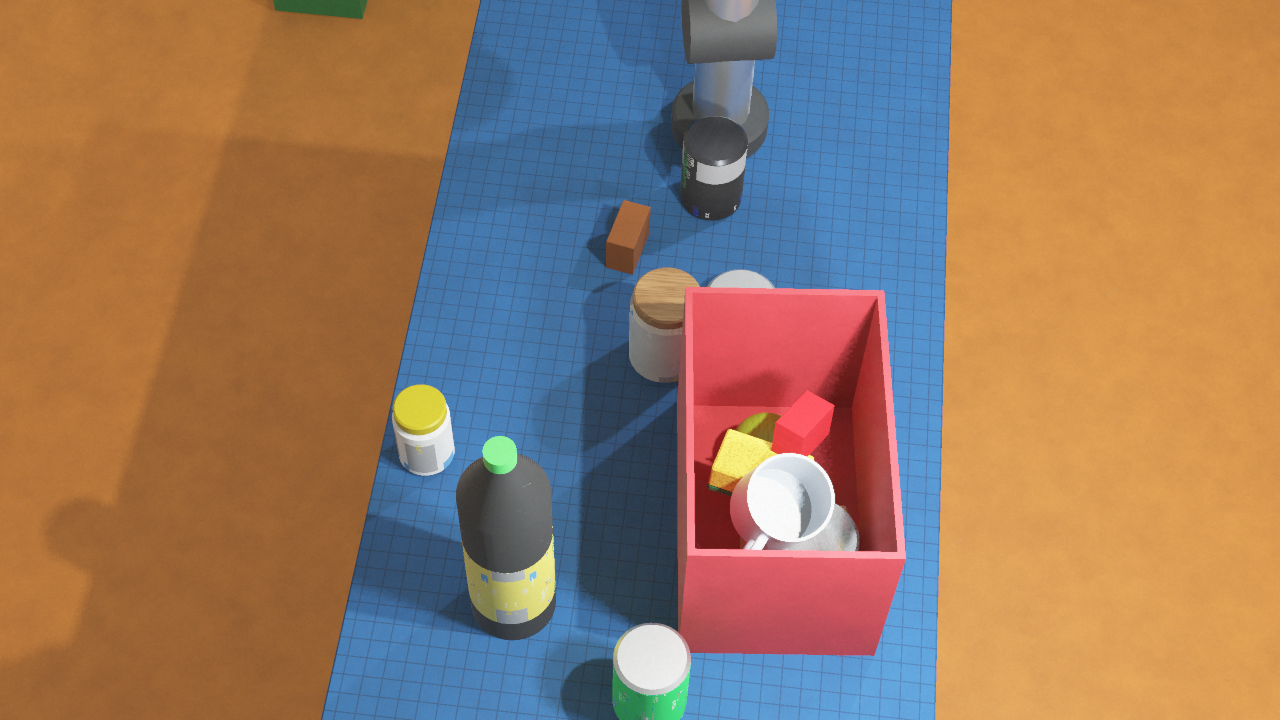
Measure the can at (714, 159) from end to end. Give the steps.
Real size ≈ 12.4 cm
Endpoints: (710, 219), (717, 116)
Size in pixels = √((717 - 710)² + (219 - 116)²) = 103 px
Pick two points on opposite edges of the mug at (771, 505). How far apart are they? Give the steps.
Real size ≈ 10.2 cm
Endpoints: (732, 521), (830, 482)
Size in pixels = √((830 - 732)² + (521 - 482)²) = 105 px
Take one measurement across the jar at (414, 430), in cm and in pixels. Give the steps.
Real size ≈ 5.7 cm
Endpoints: (395, 434), (450, 425)
Size in pixels = √((450 - 395)² + (434 - 425)²) = 56 px
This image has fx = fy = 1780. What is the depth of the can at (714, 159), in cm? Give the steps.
Depth = focal length × real size / size in pixels = 1780 × 12.4 / 103 = 214.3 cm
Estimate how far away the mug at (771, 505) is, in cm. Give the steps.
Depth = focal length × real size / size in pixels = 1780 × 10.2 / 105 = 172.9 cm
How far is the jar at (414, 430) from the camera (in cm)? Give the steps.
Depth = focal length × real size / size in pixels = 1780 × 5.7 / 56 = 181.2 cm
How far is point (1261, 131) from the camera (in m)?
3.22
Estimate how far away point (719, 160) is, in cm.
201.6
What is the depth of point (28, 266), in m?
3.00
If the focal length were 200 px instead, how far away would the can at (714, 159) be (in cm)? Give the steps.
Depth = focal length × real size / size in pixels = 200 × 12.4 / 103 = 24.1 cm
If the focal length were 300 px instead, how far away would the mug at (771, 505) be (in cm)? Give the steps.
Depth = focal length × real size / size in pixels = 300 × 10.2 / 105 = 29.1 cm
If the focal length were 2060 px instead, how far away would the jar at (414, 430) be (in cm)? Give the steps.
Depth = focal length × real size / size in pixels = 2060 × 5.7 / 56 = 209.7 cm
